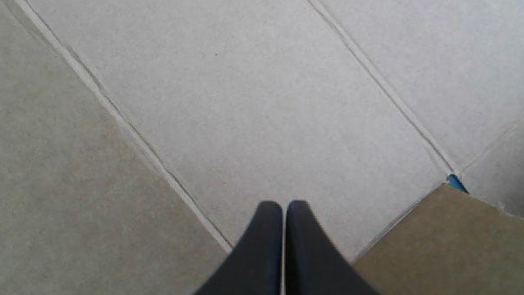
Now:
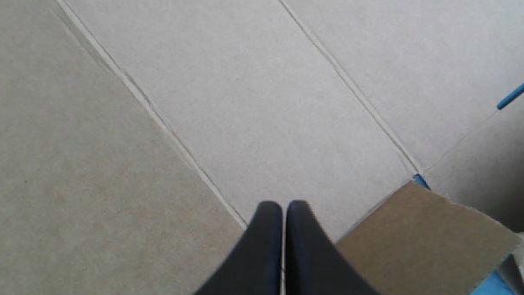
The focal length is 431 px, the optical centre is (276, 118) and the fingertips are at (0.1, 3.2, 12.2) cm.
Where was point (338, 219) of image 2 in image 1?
[351, 234]
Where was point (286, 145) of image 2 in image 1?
[281, 140]
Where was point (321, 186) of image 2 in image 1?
[327, 192]
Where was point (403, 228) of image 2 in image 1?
[440, 249]
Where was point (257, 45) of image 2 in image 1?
[241, 10]
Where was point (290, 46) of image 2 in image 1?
[285, 12]
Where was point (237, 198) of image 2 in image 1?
[217, 210]
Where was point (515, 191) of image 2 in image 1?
out of view
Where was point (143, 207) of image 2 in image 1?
[94, 225]
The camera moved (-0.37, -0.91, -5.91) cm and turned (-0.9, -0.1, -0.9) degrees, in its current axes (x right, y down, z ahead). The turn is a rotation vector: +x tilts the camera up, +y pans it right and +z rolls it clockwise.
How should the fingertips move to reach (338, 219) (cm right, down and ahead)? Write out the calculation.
Match in image 1: (351, 234)
Lens distortion: small, but the shift is too small to rely on once the turn is undone
Depth ~ 25.6 cm
Right of the camera = (x - centre x) * depth / focal length = (338 - 276) * 25.6 / 431 = 3.7 cm
Down from the camera = (y - centre y) * depth / focal length = (219 - 118) * 25.6 / 431 = 6.0 cm
From the fingertips = (right, down, depth) - fingertips = (3.7, 6.0, 25.6) - (0.1, 3.2, 12.2) = (3.6, 2.8, 13.4) cm
Between the fingers? no
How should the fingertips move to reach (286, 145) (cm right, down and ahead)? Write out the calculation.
Match in image 1: (281, 140)
Lens distortion: small
Corrected for the turn = (281, 140) rotated by (0.9, 0.1, 0.9) degrees = (281, 133)
Parallax in y = 133 - 145 = -12 px
Pixels from centre = 133 - 118 = 15 px
Depth = (focal length * move down - pixels from centre * move ahead) / parallax = (431 * (-0.91) - 15 * (-5.91)) / (-12) = (-392.21 - (-88.65)) / (-12) = -303.56 / (-12) = 25.3 cm
Right of the camera = (x - centre x) * depth / focal length = (286 - 276) * 25.3 / 431 = 0.6 cm
Down from the camera = (y - centre y) * depth / focal length = (145 - 118) * 25.3 / 431 = 1.6 cm
From the fingertips = (right, down, depth) - fingertips = (0.6, 1.6, 25.3) - (0.1, 3.2, 12.2) = (0.5, -1.6, 13.1) cm
Between the fingers? no
